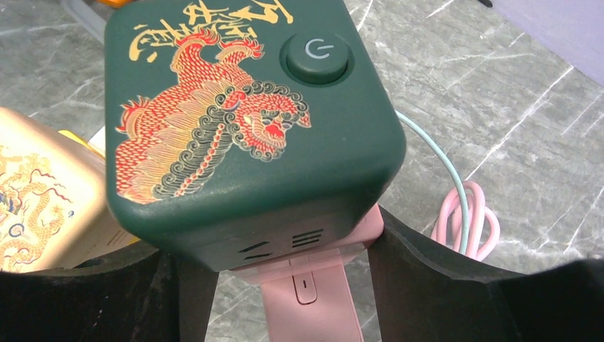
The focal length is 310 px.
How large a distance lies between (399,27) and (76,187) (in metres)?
0.32

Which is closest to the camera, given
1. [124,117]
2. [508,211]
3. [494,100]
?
[124,117]

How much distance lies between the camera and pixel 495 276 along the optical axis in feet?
0.20

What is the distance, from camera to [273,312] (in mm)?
154

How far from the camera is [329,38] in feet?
0.21

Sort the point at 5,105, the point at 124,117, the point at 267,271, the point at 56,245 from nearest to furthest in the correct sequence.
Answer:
1. the point at 124,117
2. the point at 56,245
3. the point at 267,271
4. the point at 5,105

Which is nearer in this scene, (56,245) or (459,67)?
(56,245)

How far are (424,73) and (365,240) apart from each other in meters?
0.25

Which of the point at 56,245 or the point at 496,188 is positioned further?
the point at 496,188

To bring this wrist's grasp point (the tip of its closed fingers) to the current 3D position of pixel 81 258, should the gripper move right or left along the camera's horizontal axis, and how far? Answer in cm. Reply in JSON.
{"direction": "left", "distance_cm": 7.7}

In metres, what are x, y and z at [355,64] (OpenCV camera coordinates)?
(0.010, -0.023, 0.066)

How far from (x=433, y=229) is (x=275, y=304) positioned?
7.20 inches

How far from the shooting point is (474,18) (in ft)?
1.12

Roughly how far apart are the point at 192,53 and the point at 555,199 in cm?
37.3

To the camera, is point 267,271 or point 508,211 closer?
point 267,271

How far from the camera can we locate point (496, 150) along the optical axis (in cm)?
31.1

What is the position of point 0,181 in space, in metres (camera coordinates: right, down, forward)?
(-0.103, 0.004, 0.103)

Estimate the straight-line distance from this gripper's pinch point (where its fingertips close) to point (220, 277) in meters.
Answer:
0.13

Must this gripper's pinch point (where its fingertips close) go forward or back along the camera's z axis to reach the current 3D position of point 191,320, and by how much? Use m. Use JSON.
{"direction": "back", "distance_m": 0.048}

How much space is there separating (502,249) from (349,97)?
0.983 ft

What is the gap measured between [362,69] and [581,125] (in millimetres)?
395

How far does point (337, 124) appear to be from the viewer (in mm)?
61

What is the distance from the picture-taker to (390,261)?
0.326 feet

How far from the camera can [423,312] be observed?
72 millimetres

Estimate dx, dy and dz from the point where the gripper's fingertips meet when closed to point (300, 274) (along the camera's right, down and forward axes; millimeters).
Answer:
(2, 34, 6)

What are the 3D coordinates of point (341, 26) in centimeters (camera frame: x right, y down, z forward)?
(0.8, -3.3, 7.0)

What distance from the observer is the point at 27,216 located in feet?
0.33
